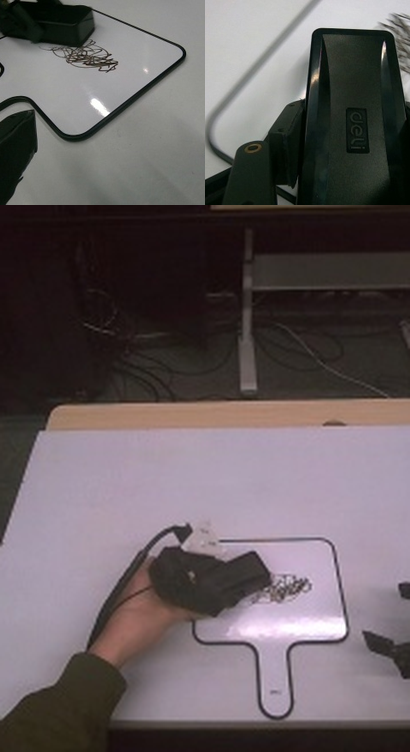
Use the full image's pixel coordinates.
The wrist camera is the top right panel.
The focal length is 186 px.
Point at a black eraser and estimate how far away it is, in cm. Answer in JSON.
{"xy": [353, 124], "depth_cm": 7.7}
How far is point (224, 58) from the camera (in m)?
0.141
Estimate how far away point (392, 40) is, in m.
0.097
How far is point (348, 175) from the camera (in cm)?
6.8
